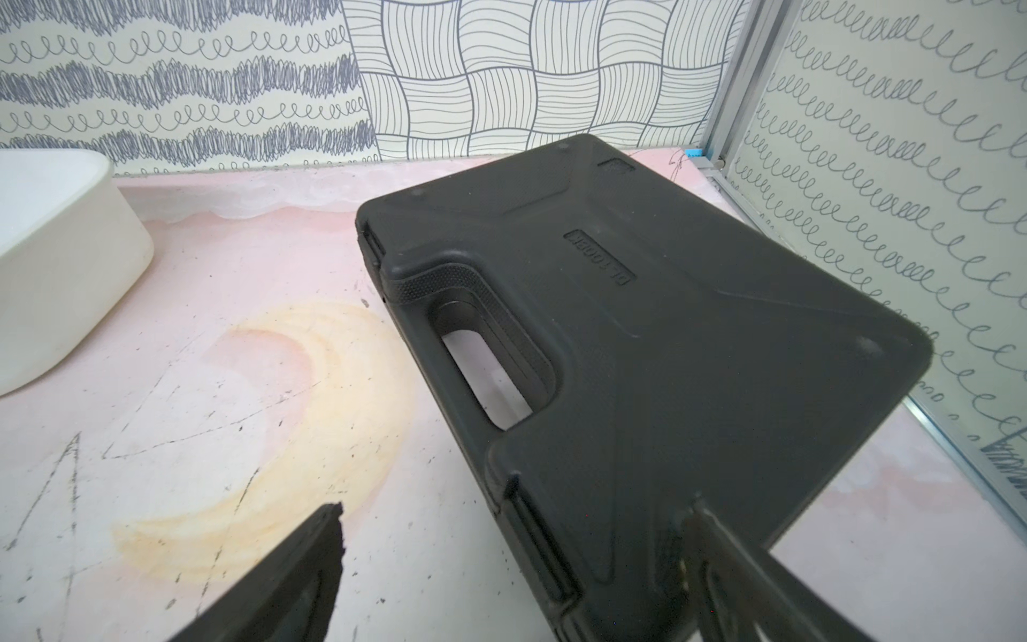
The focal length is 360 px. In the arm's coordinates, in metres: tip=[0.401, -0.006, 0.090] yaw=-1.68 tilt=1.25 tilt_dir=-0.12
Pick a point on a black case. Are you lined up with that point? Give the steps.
Black case: at (694, 345)
Where the gripper would land if lowered straight down: (508, 553)
Gap right in the image ≈ 0.077 m
Gap up in the image ≈ 0.067 m
Image right, in the arm's axes = (cos(yaw), sin(yaw)) = (cos(-1.68), sin(-1.68)) = (-0.109, -0.994)
Image up, in the arm's axes = (-sin(yaw), cos(yaw)) = (0.994, -0.109)
Move = gap right · image right + gap up · image up = 0.077 · (-0.109, -0.994) + 0.067 · (0.994, -0.109) = (0.058, -0.084) m
Target = tip + move = (0.401, -0.006) + (0.058, -0.084) = (0.459, -0.090) m
Length of the move = √(0.058² + (-0.084)²) = 0.102 m
Lined up (within 0.02 m)? 0.102 ≥ 0.02, so no
